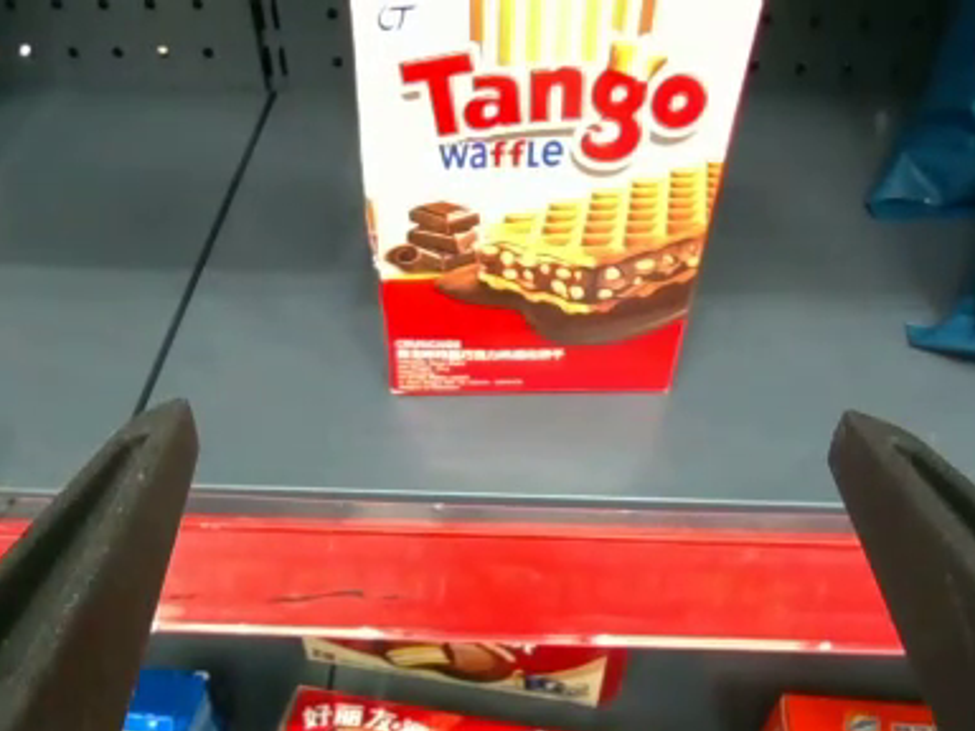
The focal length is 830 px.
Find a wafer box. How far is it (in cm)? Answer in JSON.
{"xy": [539, 189], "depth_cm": 23.2}
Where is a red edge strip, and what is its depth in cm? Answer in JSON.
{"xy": [671, 582], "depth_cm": 25.0}
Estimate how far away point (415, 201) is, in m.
0.23
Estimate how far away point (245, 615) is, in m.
0.26
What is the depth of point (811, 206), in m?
0.36
